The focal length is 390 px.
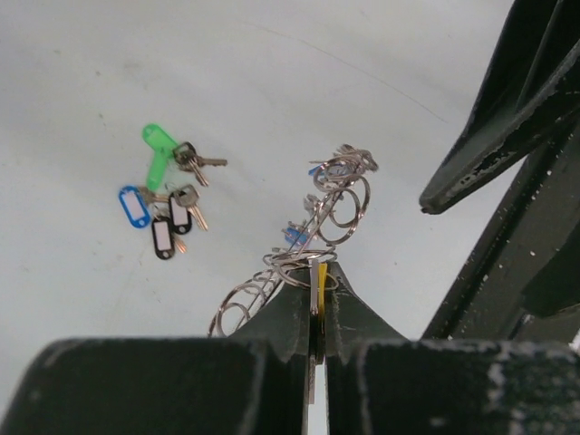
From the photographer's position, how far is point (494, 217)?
41.3 cm

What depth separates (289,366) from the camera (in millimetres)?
46

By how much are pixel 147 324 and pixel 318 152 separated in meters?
0.266

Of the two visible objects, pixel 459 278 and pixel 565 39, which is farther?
pixel 459 278

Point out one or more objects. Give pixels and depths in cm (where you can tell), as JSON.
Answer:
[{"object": "table", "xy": [45, 81], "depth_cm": 45.1}, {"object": "keys", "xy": [173, 214], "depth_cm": 43.5}, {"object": "keyring", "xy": [336, 173]}]

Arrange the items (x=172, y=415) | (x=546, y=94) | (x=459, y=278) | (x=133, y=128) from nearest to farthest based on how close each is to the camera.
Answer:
1. (x=172, y=415)
2. (x=546, y=94)
3. (x=459, y=278)
4. (x=133, y=128)

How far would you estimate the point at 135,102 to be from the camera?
44.3cm

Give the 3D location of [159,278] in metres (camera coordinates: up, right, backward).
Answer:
(-0.067, -0.142, -0.440)

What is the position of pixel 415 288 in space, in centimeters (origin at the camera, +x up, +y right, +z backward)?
(-7.8, 13.9, -41.8)

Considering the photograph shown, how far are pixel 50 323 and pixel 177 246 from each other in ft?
0.538

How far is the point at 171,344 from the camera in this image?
0.117 feet

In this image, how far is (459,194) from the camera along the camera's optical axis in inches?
4.13

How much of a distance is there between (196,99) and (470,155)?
1.261 ft

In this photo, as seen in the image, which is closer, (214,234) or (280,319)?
(280,319)

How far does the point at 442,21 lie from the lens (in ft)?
1.363

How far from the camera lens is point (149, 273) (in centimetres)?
44.1

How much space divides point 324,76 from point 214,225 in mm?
203

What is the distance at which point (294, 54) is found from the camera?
42.8cm
